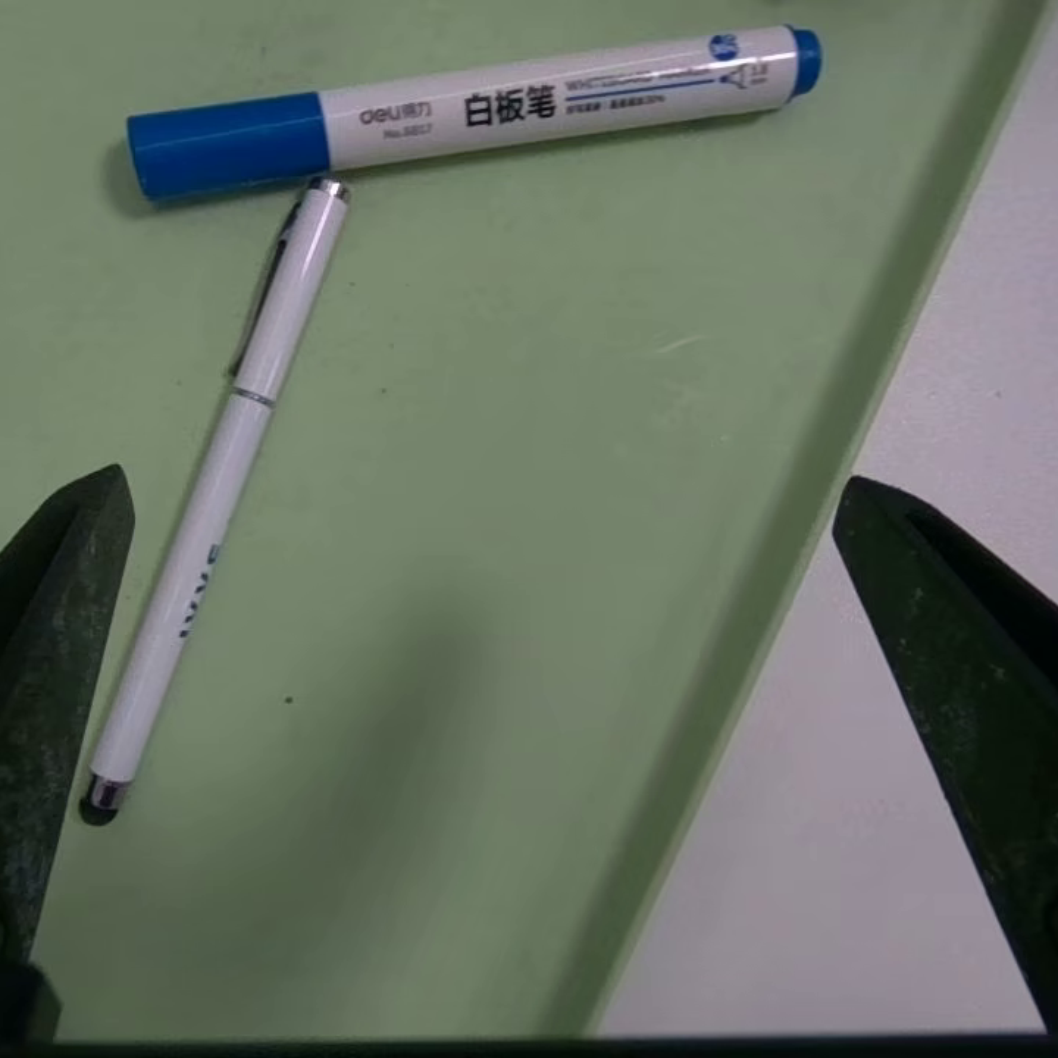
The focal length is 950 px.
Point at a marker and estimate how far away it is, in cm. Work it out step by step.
Pixel: (257, 141)
Edge pixels: (132, 159), (820, 63)
Size in pixels = sqrt((820 - 132)**2 + (159 - 63)**2) = 695 px
Physical size ~ 14.2 cm
Depth = focal length * physical size / size in pixels = 950 * 14.2 / 695 = 19.4 cm
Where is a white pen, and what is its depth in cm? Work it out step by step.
Pixel: (309, 232)
Edge pixels: (98, 823), (329, 178)
Size in pixels = sqrt((329 - 98)**2 + (823 - 178)**2) = 685 px
Physical size ~ 13.8 cm
Depth = focal length * physical size / size in pixels = 950 * 13.8 / 685 = 19.1 cm
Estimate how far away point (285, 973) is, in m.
0.199
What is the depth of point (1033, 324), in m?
0.217
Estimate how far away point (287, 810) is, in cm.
19.9
